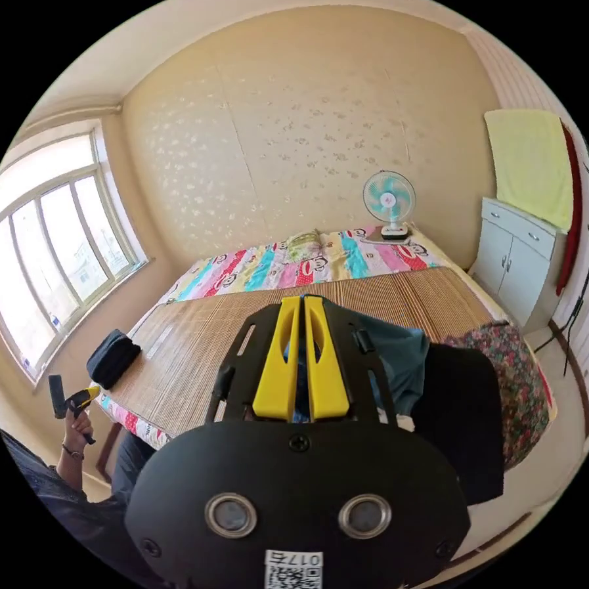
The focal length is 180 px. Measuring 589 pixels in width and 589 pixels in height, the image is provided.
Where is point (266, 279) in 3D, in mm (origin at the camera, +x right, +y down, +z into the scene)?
(-184, -101, 1225)

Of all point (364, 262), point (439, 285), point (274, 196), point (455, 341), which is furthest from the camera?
point (274, 196)

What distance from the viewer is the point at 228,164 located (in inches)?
53.78

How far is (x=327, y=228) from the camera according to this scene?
5.254 ft

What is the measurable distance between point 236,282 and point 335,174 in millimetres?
1159

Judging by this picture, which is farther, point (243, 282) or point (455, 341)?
point (243, 282)

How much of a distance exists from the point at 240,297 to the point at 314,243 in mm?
686

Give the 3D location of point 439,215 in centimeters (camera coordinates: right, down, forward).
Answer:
(130.7, -72.9, 128.1)

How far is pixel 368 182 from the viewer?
1102 millimetres

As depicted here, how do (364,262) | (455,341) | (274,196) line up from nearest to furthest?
(455,341) < (364,262) < (274,196)

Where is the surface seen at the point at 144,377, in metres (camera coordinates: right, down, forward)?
(-0.789, 0.419, 0.717)

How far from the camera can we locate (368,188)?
3.685ft

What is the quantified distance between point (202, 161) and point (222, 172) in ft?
0.80

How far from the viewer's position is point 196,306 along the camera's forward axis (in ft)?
3.81

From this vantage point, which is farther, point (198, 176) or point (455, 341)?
point (198, 176)

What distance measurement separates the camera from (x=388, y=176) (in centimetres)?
100.4

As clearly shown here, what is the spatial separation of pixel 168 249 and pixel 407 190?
2.53 metres

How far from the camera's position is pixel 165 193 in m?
1.56

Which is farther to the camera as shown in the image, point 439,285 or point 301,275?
point 301,275

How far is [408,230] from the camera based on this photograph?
1260mm

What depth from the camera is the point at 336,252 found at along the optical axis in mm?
1292

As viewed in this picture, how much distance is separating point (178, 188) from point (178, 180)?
0.09m

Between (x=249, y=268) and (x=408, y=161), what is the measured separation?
5.221ft
